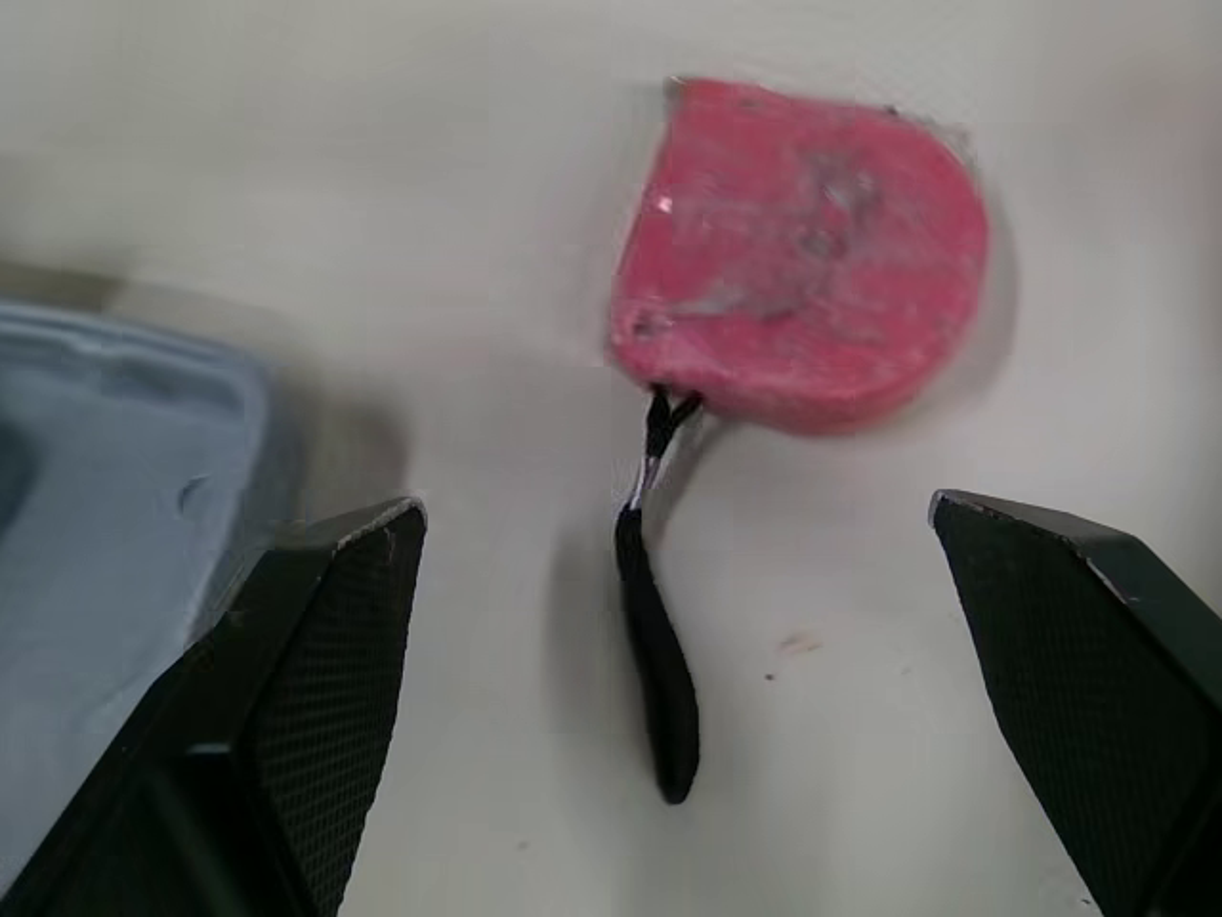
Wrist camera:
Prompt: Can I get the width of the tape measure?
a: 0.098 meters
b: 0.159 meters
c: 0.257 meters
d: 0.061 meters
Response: d

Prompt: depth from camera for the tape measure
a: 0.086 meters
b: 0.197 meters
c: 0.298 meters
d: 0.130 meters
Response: d

